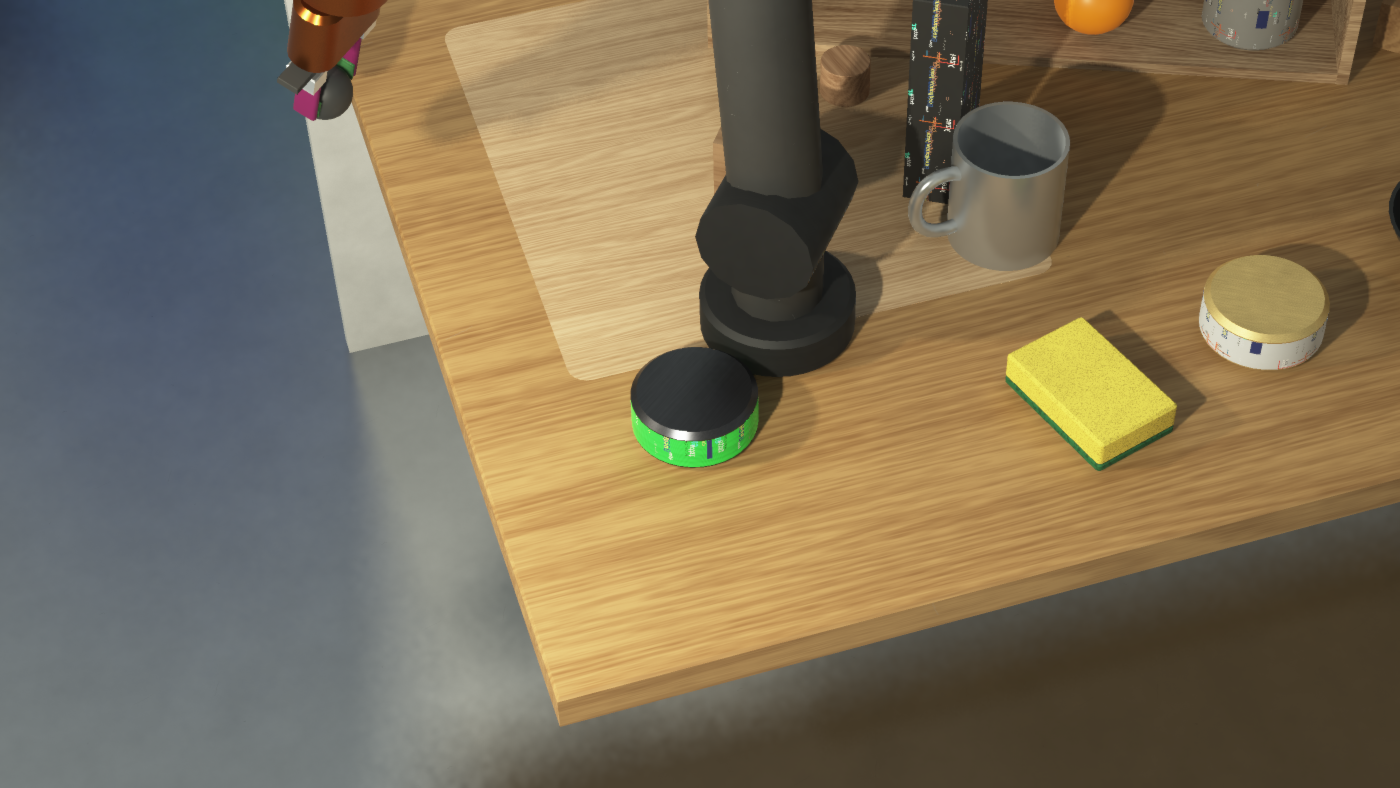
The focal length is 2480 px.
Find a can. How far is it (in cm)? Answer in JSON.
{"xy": [694, 407], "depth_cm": 163.6}
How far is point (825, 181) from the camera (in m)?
1.632
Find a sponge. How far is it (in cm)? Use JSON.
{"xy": [1090, 393], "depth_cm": 164.7}
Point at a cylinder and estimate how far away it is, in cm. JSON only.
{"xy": [845, 75], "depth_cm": 186.8}
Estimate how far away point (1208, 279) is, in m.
1.711
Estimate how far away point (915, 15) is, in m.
1.695
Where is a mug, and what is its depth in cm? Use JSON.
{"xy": [996, 203], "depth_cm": 172.0}
